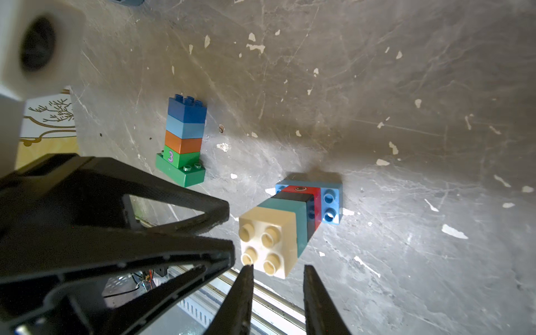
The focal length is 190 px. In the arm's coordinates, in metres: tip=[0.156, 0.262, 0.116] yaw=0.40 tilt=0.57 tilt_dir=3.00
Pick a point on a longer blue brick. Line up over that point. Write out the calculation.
Longer blue brick: pixel (185, 130)
Going straight down, the gripper lands at: (291, 254)
Gap right in the picture ≈ -0.169 m
Gap up in the picture ≈ 0.067 m
Picture right, in the arm's axes = (cos(yaw), sin(yaw)) = (cos(0.40), sin(0.40)) = (0.921, 0.389)
Picture up, in the arm's axes = (-sin(yaw), cos(yaw)) = (-0.389, 0.921)
Move = gap right × picture right + gap up × picture up = -0.169 × (0.921, 0.389) + 0.067 × (-0.389, 0.921) = (-0.182, -0.004) m
New position = tip + move = (0.156, 0.262) + (-0.182, -0.004) = (-0.026, 0.258) m
Distance to move = √((-0.182)² + (-0.004)²) = 0.182 m
Lined up before moving (within 0.02 m)? 0.182 ≥ 0.02, so no
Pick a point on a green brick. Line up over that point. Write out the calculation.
Green brick: pixel (187, 178)
Going straight down, the gripper lands at: (291, 254)
Gap right in the picture ≈ -0.172 m
Gap up in the picture ≈ 0.011 m
Picture right, in the arm's axes = (cos(yaw), sin(yaw)) = (cos(0.40), sin(0.40)) = (0.921, 0.389)
Picture up, in the arm's axes = (-sin(yaw), cos(yaw)) = (-0.389, 0.921)
Move = gap right × picture right + gap up × picture up = -0.172 × (0.921, 0.389) + 0.011 × (-0.389, 0.921) = (-0.163, -0.057) m
New position = tip + move = (0.156, 0.262) + (-0.163, -0.057) = (-0.007, 0.205) m
Distance to move = √((-0.163)² + (-0.057)²) = 0.173 m
Lined up before moving (within 0.02 m)? 0.173 ≥ 0.02, so no
